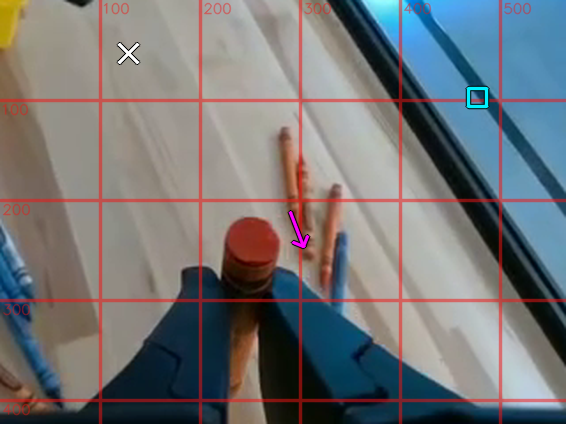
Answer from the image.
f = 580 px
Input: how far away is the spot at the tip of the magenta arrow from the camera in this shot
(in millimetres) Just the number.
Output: 428
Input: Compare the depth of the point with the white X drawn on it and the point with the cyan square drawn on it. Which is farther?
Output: point with the cyan square drawn on it
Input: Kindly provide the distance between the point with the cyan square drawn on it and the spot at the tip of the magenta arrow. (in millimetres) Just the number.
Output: 1886
